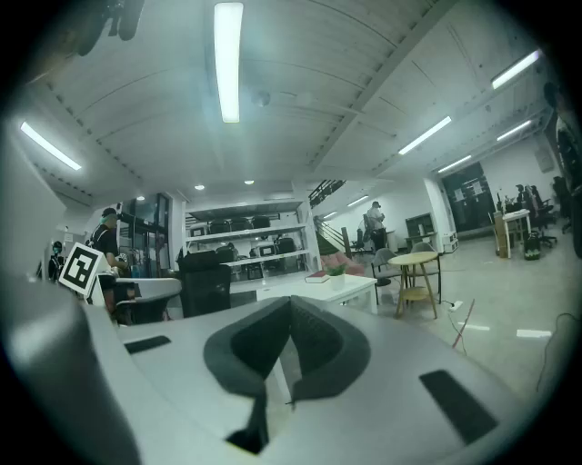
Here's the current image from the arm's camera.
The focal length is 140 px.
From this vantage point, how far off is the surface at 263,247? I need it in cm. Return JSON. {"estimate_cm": 205.5}
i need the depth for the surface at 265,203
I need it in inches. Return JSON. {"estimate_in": 82.0}
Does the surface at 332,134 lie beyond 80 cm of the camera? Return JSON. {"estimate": true}
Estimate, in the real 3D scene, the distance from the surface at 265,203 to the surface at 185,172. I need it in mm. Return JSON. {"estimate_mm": 1894}
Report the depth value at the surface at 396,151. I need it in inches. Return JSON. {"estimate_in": 97.8}
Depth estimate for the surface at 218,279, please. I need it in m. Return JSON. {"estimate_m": 1.125}
